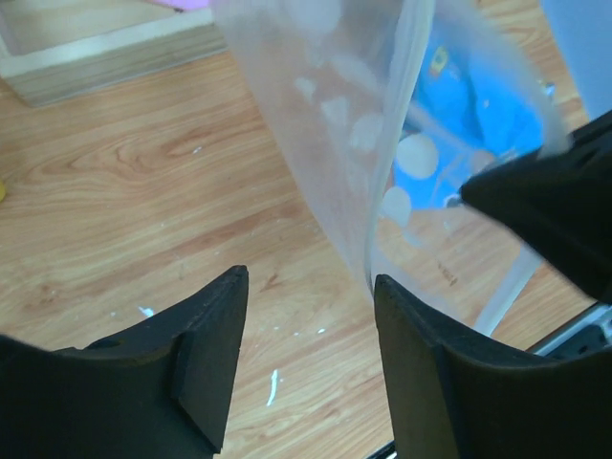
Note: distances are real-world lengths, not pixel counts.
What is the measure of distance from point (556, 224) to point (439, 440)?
11.5 centimetres

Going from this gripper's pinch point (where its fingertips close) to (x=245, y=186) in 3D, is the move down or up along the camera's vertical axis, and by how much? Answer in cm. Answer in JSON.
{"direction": "up", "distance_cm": 6.5}

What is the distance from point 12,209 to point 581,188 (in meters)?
0.397

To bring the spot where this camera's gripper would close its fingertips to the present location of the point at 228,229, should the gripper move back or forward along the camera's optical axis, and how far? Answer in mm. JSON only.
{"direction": "forward", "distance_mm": 216}

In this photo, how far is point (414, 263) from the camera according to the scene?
0.418m

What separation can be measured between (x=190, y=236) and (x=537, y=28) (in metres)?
0.546

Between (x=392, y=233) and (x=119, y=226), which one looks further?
(x=392, y=233)

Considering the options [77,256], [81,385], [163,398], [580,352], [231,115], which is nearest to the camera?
[81,385]

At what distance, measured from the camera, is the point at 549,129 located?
143mm

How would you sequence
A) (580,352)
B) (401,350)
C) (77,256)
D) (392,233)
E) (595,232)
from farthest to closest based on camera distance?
(580,352)
(392,233)
(77,256)
(595,232)
(401,350)

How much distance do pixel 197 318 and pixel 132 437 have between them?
34mm

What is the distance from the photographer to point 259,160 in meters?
0.383

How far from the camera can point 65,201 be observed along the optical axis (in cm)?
32.8

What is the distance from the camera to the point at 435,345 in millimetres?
78

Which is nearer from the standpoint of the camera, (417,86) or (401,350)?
(401,350)

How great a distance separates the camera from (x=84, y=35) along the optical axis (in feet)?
1.129

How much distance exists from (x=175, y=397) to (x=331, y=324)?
0.319 m

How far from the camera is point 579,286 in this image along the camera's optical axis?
0.496ft

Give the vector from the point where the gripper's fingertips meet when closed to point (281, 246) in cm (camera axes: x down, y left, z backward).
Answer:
(-0.5, 3.0, -22.9)

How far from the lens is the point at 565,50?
1.741 ft

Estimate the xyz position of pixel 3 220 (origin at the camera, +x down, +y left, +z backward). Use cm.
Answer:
(-1.1, 26.2, -31.3)

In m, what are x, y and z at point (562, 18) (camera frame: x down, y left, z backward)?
(-0.312, -0.365, -0.538)

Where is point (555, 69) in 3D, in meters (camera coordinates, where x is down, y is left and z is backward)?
(-0.230, -0.342, -0.518)

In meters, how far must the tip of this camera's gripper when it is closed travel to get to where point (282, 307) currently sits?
0.230

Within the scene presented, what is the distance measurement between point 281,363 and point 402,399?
0.281 m

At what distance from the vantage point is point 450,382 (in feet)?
0.219

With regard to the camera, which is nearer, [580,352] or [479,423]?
[479,423]
